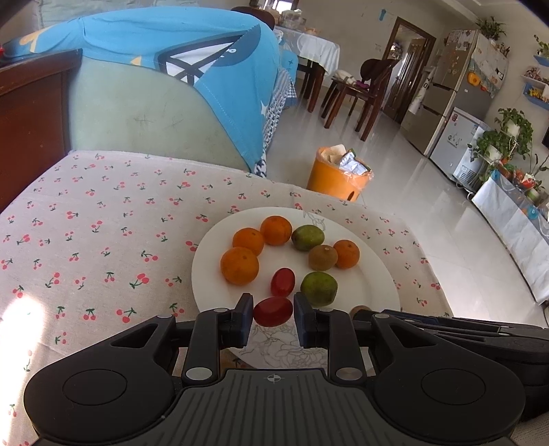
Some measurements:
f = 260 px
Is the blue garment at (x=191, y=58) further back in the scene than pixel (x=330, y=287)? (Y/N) Y
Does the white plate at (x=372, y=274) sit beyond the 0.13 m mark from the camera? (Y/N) Y
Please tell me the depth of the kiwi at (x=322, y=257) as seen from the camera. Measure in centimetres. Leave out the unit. 24.7
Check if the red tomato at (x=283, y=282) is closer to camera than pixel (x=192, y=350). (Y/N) N
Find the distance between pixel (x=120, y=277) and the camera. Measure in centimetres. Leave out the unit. 19.4
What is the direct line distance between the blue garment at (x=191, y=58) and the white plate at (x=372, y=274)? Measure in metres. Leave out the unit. 0.336
